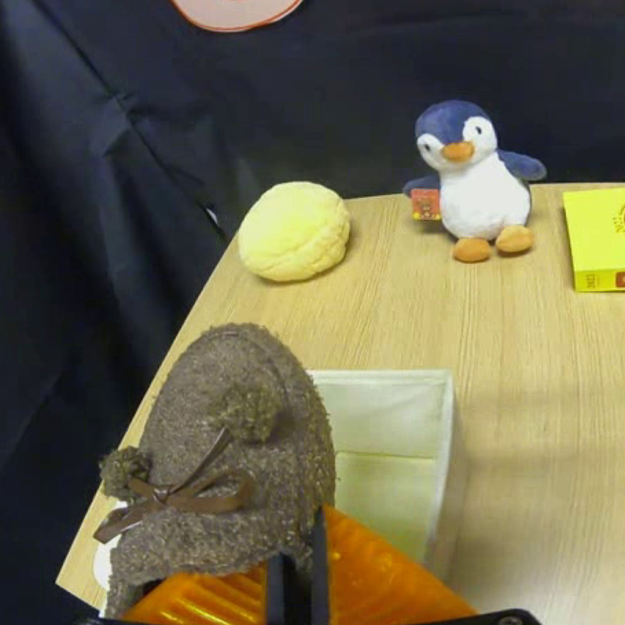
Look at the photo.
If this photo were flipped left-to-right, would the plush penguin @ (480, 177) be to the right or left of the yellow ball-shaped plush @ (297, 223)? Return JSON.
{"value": "left"}
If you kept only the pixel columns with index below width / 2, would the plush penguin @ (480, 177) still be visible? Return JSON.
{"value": "no"}
